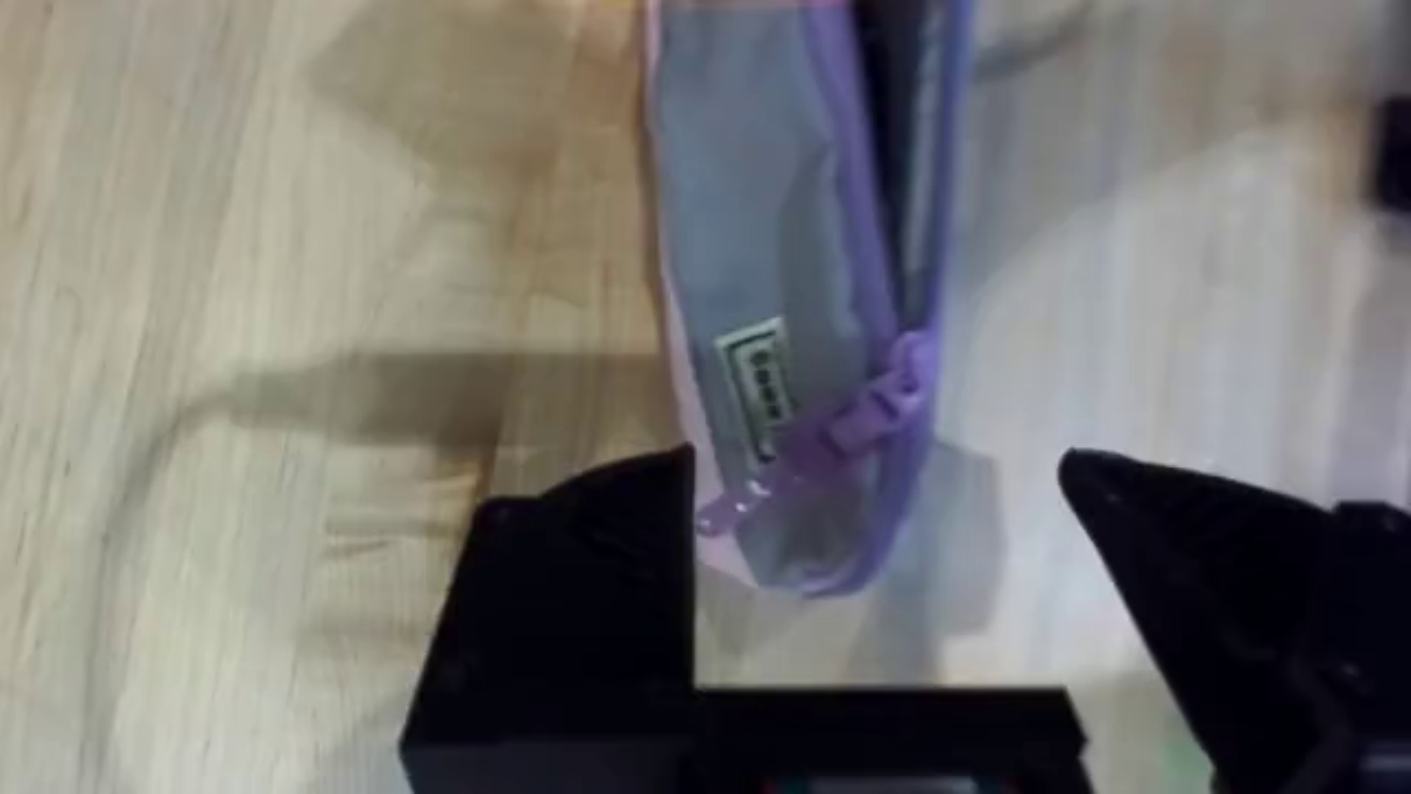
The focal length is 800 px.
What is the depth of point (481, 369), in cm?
25.4
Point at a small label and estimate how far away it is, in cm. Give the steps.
Location: (752, 349)
Edge pixels: (747, 327), (779, 428)
Size in the image = √((779 − 747)² + (428 − 327)²) = 106 px
True size ≈ 2.9 cm
Depth = focal length × true size / size in the image = 800 × 2.9 / 106 = 21.9 cm
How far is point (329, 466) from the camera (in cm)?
24.4
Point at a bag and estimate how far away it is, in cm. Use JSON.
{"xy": [816, 442], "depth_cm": 20.4}
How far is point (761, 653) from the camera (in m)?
0.27
